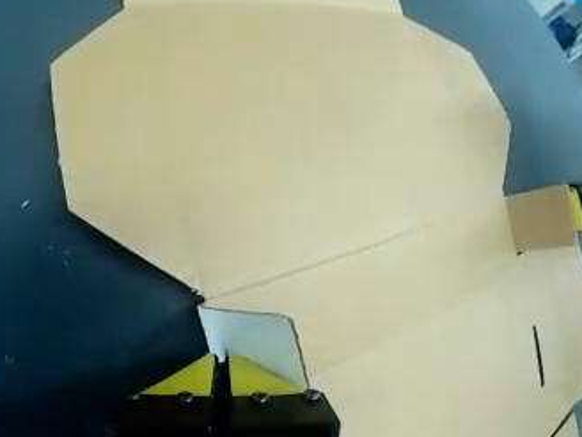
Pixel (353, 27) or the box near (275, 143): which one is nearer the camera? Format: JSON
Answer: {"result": "box near (275, 143)"}
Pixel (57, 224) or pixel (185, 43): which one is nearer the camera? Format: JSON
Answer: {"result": "pixel (57, 224)"}
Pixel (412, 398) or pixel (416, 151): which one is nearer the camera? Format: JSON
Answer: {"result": "pixel (412, 398)"}
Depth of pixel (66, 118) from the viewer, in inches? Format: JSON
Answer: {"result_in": 4.8}
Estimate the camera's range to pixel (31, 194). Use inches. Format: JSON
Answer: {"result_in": 4.3}
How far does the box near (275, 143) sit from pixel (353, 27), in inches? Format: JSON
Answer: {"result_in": 4.2}
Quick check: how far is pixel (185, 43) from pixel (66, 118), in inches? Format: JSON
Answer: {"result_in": 2.5}
